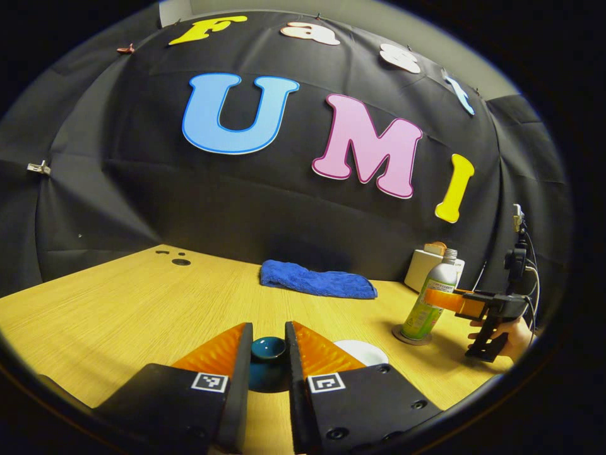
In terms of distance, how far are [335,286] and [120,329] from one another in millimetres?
503

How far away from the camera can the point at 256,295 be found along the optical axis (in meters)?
0.414

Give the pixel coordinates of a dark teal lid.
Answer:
(267, 349)

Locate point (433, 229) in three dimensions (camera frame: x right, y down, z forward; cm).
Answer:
(51.8, 0.1, 67.5)

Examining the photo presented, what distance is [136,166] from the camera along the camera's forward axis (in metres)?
0.444

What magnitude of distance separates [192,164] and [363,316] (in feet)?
2.077

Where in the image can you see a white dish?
(365, 351)

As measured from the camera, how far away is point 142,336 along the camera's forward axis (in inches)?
6.11

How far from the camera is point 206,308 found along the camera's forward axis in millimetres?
296

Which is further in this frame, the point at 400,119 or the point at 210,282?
the point at 400,119

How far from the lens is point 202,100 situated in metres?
0.437

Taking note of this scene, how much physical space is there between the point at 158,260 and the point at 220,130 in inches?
18.05

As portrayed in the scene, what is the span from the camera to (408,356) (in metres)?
0.227

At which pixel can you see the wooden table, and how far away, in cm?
[119, 309], 18.0 cm

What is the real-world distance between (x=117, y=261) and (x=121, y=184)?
30.6 cm

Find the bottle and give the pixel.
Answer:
[419,321]

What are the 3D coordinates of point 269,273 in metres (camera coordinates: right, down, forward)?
(-0.085, 0.136, 0.504)

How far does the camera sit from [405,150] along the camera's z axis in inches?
22.92

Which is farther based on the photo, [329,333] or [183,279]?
[183,279]

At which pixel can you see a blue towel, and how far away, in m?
(315, 281), 0.540 m

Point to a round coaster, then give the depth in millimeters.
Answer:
(399, 335), 299 millimeters

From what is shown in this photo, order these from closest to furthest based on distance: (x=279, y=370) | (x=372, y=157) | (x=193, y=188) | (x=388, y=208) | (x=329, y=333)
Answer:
(x=279, y=370), (x=329, y=333), (x=193, y=188), (x=372, y=157), (x=388, y=208)

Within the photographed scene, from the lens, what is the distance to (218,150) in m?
0.495
